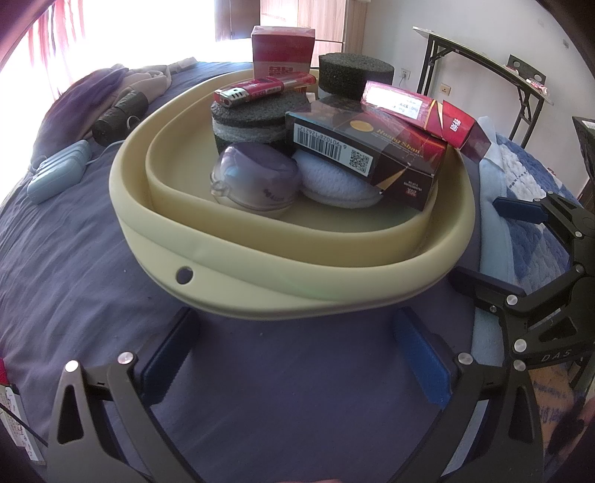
what depth is the surface at 230,271 at
Roughly is fine. Don't use digits. -> seventy-two millimetres
Find the distance between the surface at 483,209 and the surface at 243,305. Roughly is fine. Don't use digits. -> two hundred forty-nine millimetres
Estimate depth: the surface at 483,209. Roughly is fine. Don't use digits. -> one hundred seventy-seven millimetres
How much extra depth does the surface at 441,318 have over the surface at 379,278? Roughly is fine. Don't use digits. -> forty-nine millimetres
what is distance of the surface at 438,350 to the camera
Roughly is fine. Don't use digits. -> sixty-seven millimetres
Can you measure the surface at 441,318 to the surface at 379,278? Roughly is fine. Don't use digits. -> ninety-two millimetres
Depth to the surface at 243,305, please. Roughly is fine. Don't use digits. -> sixty-nine millimetres
